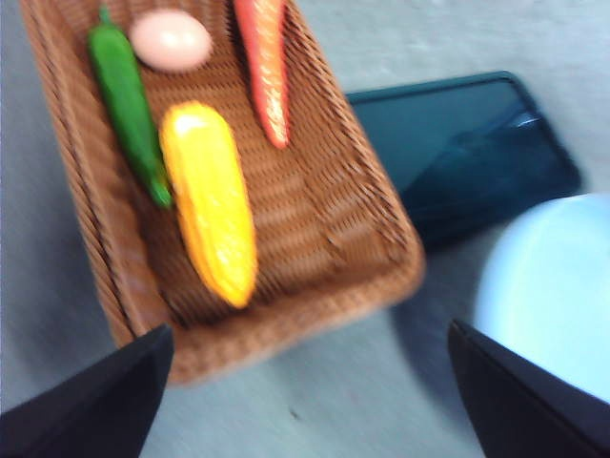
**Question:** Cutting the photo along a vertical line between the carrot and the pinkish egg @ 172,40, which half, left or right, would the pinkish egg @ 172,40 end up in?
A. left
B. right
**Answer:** A. left

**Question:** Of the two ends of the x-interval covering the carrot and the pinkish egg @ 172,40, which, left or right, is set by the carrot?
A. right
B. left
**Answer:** A. right

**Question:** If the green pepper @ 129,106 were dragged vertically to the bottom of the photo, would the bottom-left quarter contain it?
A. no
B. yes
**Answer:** B. yes

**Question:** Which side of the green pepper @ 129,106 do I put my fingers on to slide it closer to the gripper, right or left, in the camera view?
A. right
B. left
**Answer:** B. left

